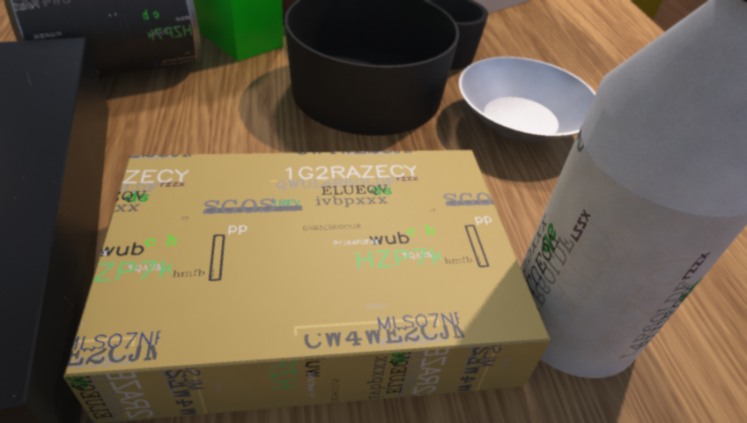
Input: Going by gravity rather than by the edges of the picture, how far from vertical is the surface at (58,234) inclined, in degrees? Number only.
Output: 1
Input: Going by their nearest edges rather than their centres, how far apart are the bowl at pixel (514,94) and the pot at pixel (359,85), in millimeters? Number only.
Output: 8
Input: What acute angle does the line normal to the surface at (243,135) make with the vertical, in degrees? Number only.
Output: 0
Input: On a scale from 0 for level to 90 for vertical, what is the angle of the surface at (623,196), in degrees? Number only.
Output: 90
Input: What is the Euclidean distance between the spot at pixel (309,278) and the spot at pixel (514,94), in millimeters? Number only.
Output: 252
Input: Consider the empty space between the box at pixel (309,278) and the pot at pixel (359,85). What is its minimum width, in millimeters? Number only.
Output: 63
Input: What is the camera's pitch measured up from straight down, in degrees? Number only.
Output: 46
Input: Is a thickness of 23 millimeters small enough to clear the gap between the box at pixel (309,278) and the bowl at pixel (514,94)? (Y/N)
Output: Y.
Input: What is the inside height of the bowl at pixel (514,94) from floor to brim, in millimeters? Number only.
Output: 21
